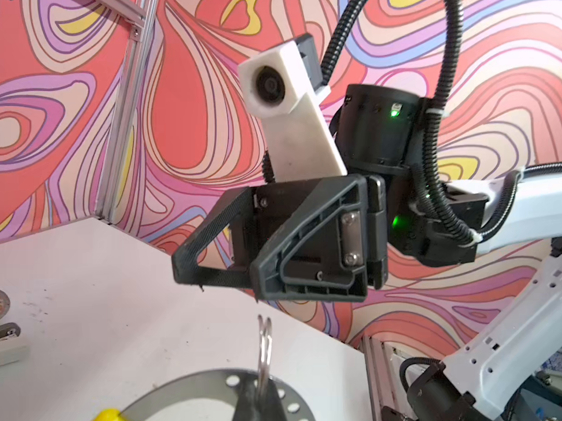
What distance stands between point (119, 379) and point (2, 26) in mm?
528

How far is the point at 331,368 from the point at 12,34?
75.9 centimetres

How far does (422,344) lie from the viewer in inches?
28.53

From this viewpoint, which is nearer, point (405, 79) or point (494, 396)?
point (494, 396)

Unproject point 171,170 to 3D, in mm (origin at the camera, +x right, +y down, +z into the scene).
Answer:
(-279, -93, 764)

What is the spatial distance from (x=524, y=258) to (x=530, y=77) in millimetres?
319

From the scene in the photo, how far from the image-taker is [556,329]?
367mm

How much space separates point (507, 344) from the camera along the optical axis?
38.0 cm

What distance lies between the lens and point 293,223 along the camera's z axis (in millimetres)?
145

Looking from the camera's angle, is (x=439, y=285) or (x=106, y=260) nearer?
(x=106, y=260)

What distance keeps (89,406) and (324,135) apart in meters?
0.385

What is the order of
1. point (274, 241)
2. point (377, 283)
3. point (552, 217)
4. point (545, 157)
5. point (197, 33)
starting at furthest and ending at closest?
point (197, 33) > point (545, 157) > point (552, 217) > point (377, 283) > point (274, 241)

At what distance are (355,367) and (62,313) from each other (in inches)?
20.69

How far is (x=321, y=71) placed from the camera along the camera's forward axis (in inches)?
7.59

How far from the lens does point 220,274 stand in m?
0.177

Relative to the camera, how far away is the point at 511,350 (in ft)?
1.240

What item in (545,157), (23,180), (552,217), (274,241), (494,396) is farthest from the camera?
(545,157)

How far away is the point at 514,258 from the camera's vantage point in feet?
2.161

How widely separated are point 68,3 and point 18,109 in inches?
7.83

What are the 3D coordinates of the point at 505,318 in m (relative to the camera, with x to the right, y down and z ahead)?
(0.274, 0.126, 0.397)

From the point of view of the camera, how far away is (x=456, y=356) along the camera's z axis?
413mm

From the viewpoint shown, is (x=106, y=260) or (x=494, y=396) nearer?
(x=494, y=396)

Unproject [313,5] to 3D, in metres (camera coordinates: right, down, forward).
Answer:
(0.060, -0.382, 0.645)
